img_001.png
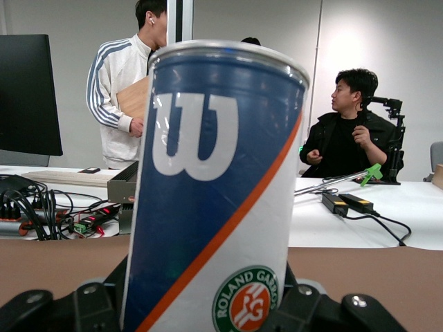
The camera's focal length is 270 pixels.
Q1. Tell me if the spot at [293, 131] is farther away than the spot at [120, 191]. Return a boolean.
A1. False

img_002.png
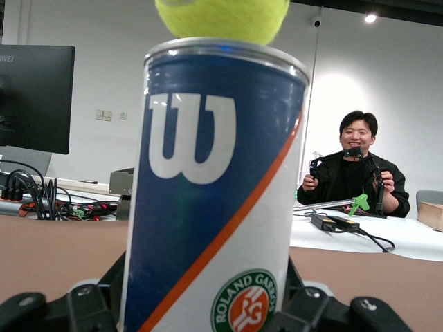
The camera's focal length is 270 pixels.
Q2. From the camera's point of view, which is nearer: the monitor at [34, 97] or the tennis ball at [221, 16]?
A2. The tennis ball

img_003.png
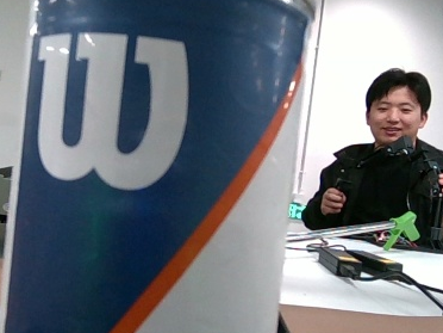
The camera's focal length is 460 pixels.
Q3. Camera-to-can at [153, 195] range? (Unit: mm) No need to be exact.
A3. 91 millimeters

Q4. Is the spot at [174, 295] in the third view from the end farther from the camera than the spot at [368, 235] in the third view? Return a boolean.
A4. False

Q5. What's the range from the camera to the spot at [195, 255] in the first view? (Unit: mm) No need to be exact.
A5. 94 millimeters

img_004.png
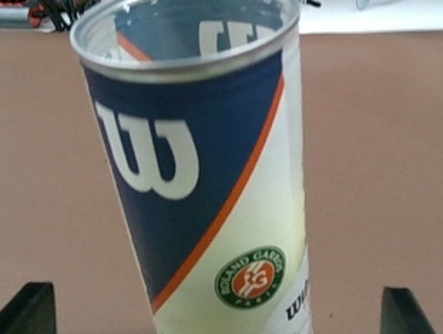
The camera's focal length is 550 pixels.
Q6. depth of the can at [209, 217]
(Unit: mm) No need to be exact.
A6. 186 millimeters

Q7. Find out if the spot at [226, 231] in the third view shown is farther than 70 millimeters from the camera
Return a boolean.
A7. True

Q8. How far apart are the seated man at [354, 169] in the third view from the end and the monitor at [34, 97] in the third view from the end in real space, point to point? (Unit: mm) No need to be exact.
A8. 1424 millimeters

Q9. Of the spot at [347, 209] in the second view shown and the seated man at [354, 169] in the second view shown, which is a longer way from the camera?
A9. The seated man at [354, 169] in the second view shown

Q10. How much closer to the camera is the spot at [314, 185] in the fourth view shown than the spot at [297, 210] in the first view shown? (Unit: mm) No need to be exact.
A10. 380 millimeters

